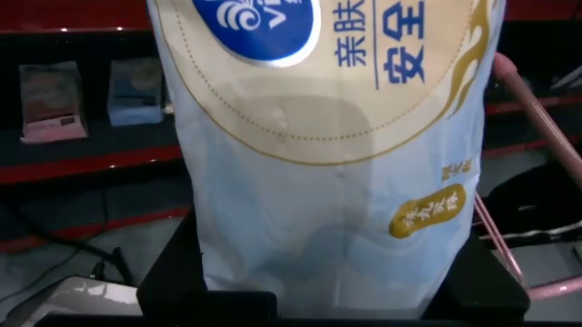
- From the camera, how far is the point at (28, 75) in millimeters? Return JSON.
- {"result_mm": 712}
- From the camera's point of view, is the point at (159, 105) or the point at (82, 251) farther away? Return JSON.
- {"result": "point at (82, 251)"}
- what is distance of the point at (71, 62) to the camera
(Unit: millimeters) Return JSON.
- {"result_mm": 763}
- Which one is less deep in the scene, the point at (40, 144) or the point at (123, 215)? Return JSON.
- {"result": "point at (40, 144)"}
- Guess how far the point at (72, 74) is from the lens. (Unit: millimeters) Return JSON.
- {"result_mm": 730}
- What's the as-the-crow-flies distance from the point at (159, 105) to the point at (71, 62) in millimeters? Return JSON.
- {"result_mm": 268}
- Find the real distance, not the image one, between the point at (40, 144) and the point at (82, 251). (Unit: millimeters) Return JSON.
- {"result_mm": 554}
